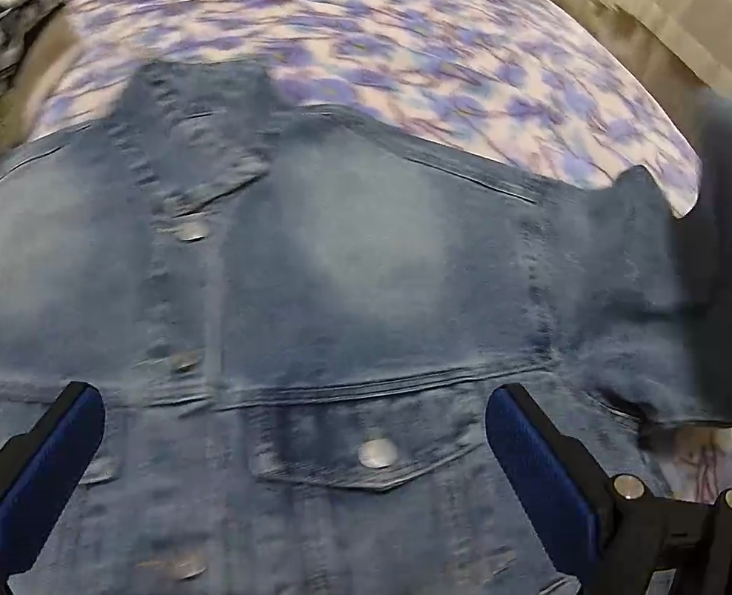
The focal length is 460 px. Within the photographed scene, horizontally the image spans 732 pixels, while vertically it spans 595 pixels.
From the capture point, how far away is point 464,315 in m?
0.284

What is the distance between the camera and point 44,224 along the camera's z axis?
254 millimetres

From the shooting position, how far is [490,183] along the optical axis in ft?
1.156

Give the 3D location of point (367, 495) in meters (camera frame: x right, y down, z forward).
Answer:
(0.004, 0.100, 0.217)

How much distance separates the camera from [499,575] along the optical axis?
20.0cm

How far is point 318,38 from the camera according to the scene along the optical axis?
437 millimetres

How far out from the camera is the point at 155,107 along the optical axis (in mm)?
331

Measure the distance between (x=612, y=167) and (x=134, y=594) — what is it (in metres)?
0.499

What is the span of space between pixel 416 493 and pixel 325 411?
65 mm

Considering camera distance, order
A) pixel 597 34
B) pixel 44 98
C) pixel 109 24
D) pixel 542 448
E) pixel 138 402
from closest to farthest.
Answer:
pixel 542 448, pixel 138 402, pixel 44 98, pixel 109 24, pixel 597 34

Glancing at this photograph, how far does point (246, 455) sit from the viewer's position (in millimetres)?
215

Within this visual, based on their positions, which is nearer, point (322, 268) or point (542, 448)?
point (542, 448)

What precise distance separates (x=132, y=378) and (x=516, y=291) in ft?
0.796

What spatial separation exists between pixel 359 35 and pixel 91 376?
0.443m

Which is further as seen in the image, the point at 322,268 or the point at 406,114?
the point at 406,114

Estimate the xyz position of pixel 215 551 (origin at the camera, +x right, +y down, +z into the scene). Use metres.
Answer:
(-0.066, 0.122, 0.184)

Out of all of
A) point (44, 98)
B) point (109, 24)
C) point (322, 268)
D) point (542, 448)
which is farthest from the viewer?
point (109, 24)

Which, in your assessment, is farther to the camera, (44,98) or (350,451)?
(44,98)

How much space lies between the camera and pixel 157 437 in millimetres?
207

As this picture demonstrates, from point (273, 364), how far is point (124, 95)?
10.44 inches

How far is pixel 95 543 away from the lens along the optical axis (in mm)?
169

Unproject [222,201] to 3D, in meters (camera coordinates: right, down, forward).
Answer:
(-0.097, -0.066, 0.297)

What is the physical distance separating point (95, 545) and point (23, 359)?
11.2cm
